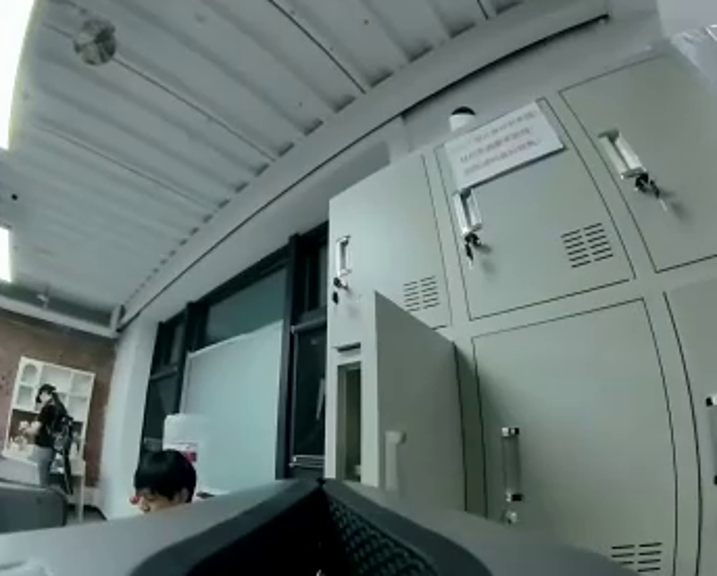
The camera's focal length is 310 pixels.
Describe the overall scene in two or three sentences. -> This is an indoor room seen from a low, tilted angle, with a bank of pale metal storage units on the right and a ribbed ceiling overhead. Dark-framed windows run along the wall, and the top of a dark-haired person's head shows near the bottom. Another person in dark clothes stands in the background by a white shelf unit against a brick wall.
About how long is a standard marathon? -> A standard marathon is about 42.2 kilometres long.
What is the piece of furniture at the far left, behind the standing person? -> It is a white shelf unit.
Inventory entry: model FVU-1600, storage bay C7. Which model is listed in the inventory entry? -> FVU-1600
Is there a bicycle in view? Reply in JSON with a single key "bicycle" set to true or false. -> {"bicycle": false}
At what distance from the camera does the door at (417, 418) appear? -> About 34.0 centimeters
